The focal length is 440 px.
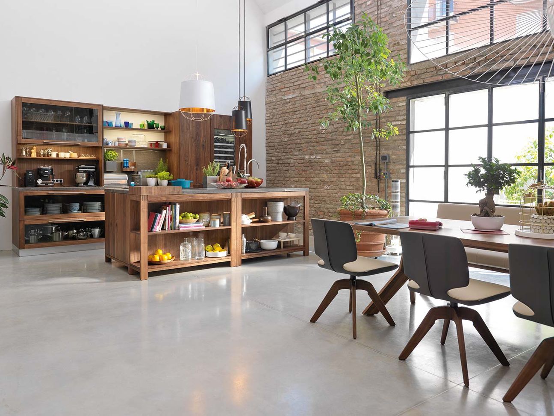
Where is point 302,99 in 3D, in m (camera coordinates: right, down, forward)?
(0.49, -2.14, 8.75)

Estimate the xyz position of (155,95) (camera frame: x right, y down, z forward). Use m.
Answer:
(-2.21, -2.05, 8.15)

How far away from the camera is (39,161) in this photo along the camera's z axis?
6.99 m

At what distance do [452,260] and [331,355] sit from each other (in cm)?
97

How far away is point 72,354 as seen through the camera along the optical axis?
2835 millimetres

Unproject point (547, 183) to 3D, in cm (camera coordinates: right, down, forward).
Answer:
(323, -29, 522)

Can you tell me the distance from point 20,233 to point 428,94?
6.18 metres

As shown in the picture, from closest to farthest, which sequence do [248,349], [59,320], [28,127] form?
[248,349]
[59,320]
[28,127]

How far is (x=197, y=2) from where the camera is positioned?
28.6 ft

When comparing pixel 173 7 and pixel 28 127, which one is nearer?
pixel 28 127

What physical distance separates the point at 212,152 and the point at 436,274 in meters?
6.38

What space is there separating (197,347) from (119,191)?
2944 millimetres

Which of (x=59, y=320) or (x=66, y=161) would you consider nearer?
(x=59, y=320)

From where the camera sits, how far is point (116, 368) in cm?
261

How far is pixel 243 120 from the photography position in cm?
618

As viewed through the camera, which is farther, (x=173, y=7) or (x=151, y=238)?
(x=173, y=7)

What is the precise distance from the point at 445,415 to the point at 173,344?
5.76 ft

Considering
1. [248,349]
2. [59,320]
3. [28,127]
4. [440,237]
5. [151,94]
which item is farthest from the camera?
[151,94]

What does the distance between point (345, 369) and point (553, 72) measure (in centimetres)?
458

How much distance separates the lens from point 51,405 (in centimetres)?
219

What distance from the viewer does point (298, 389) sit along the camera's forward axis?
2344 mm

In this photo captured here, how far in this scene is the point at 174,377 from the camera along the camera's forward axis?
2.49m

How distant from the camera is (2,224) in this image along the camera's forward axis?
6929mm
